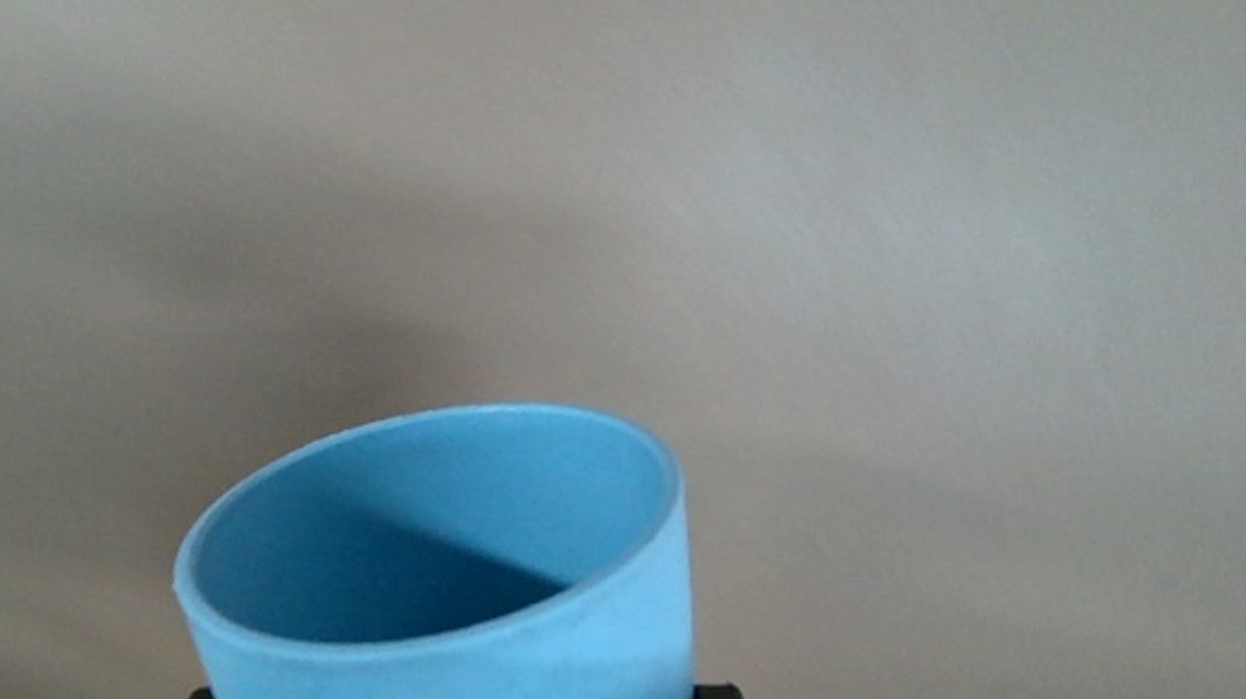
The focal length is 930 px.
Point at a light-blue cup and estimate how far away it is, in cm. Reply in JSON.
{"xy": [438, 602], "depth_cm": 18.1}
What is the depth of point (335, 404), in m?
0.28
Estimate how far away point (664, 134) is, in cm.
26.4
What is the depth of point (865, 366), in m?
0.28
